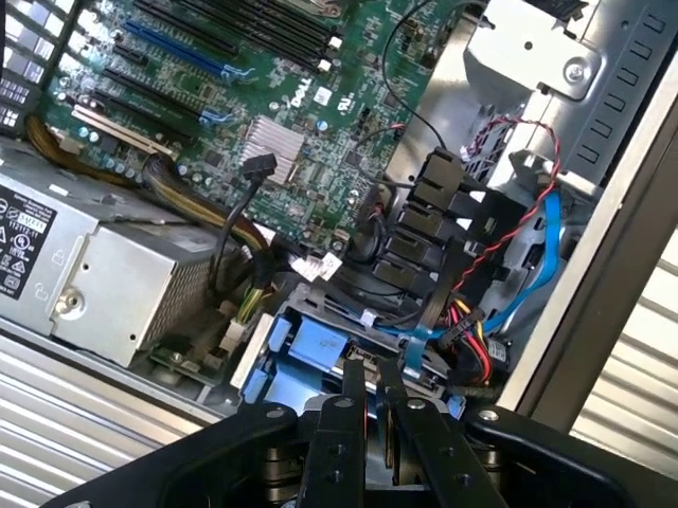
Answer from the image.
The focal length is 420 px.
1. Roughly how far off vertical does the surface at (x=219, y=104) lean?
About 88 deg
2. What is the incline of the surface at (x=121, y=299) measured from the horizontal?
About 1 deg
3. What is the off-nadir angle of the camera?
About 6 deg
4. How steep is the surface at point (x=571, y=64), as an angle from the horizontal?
About 2 deg
